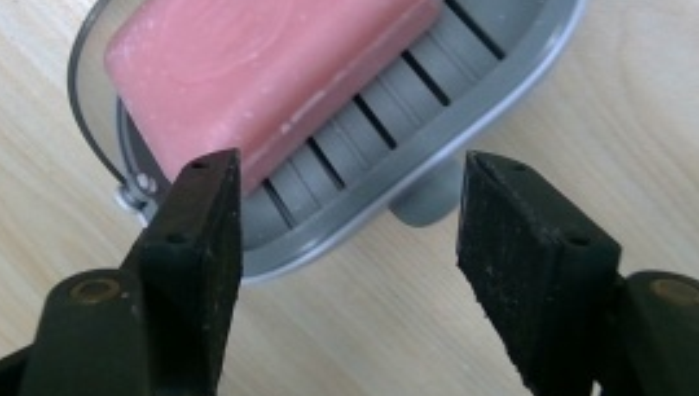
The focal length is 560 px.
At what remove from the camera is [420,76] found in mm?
167

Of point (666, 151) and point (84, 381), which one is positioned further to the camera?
point (666, 151)

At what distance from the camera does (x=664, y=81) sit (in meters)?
0.177

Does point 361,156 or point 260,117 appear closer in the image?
point 260,117

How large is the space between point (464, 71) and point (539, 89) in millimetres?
30

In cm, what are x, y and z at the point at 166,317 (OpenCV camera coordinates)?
(-2.4, 1.6, 7.3)

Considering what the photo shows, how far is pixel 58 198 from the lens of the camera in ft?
0.657

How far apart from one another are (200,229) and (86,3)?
14.6 cm

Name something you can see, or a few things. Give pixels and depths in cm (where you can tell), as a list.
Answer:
- soap bar (267,37): 14.6 cm
- clear lid (102,45)
- dish (534,32): 14.5 cm

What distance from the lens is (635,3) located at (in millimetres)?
171

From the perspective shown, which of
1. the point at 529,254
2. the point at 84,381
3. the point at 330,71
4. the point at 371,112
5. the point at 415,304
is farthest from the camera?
the point at 415,304

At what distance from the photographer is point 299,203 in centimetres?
17.6

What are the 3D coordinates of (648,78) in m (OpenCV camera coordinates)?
(0.091, -0.037, 0.177)

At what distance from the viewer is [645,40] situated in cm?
17.4

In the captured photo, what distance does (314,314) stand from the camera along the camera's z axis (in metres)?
0.206

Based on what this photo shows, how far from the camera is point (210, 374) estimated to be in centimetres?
7.7

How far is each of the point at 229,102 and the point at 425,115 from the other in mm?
58
